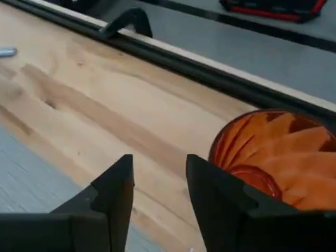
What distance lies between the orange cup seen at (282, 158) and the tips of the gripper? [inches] About 6.2 inches
